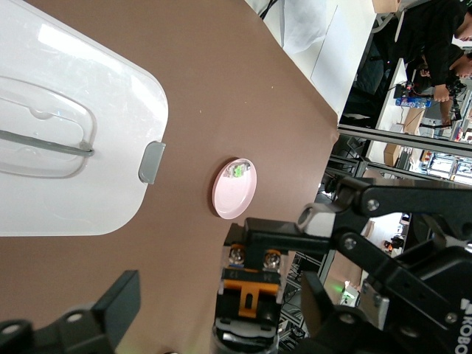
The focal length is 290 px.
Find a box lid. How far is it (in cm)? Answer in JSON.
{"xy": [110, 184], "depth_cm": 38.7}
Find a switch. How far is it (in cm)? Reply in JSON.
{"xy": [251, 295], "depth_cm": 20.1}
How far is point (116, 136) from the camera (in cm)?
37.3
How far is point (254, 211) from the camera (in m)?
0.97
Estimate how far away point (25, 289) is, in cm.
48.1
